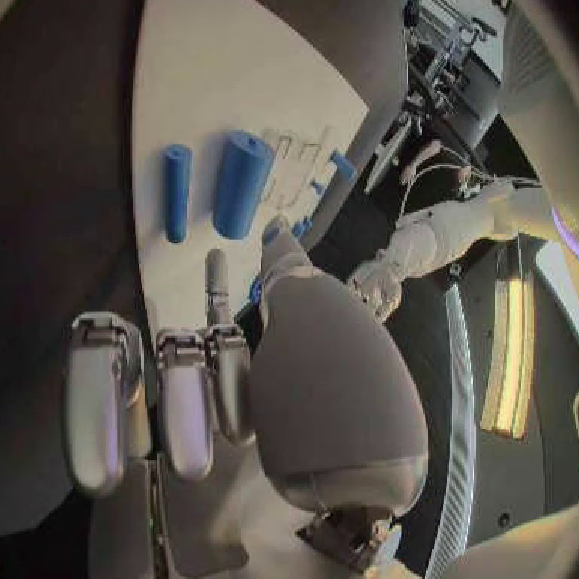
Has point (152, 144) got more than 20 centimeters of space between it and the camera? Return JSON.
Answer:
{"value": false}
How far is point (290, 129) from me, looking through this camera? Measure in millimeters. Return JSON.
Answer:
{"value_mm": 172}
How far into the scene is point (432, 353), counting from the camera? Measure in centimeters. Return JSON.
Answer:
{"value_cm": 174}
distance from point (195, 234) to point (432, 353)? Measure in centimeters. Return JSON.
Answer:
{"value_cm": 227}
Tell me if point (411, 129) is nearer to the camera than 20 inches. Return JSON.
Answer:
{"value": false}
